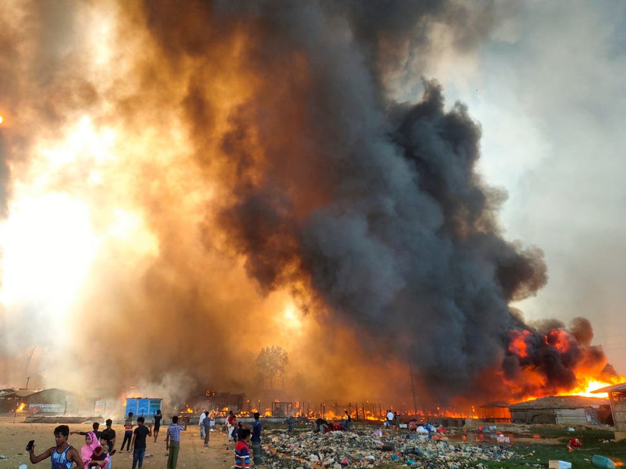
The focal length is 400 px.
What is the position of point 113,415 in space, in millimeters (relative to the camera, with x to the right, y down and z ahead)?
(-24924, 22693, 50531)

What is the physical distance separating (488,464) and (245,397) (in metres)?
64.3

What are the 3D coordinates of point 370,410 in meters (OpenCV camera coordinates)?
(8.86, 27.16, 62.24)

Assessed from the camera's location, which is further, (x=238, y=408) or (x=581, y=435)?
(x=238, y=408)

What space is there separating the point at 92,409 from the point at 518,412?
5928cm

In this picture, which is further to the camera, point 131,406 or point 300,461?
point 131,406

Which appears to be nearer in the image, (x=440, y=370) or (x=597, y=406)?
(x=597, y=406)

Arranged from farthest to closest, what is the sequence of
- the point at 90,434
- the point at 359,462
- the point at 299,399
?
1. the point at 299,399
2. the point at 359,462
3. the point at 90,434

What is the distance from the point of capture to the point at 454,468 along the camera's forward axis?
17.4 metres

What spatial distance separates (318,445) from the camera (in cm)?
2289

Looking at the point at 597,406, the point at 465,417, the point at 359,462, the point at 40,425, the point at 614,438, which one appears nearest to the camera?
the point at 359,462

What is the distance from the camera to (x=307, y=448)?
72.0 ft

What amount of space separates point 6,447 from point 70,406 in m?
47.8

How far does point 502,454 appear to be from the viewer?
22.3m

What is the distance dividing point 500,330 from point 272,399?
4314 centimetres

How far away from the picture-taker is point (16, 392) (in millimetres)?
61108

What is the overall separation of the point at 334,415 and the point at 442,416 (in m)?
15.8

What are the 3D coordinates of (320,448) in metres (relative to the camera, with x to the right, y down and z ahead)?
(0.40, 11.38, 21.46)

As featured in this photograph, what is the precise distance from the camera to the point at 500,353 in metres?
65.0

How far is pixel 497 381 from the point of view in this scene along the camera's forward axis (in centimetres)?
6601

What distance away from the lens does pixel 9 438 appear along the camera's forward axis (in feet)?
82.6

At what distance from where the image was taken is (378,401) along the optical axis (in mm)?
64808

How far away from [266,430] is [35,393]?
46631 mm
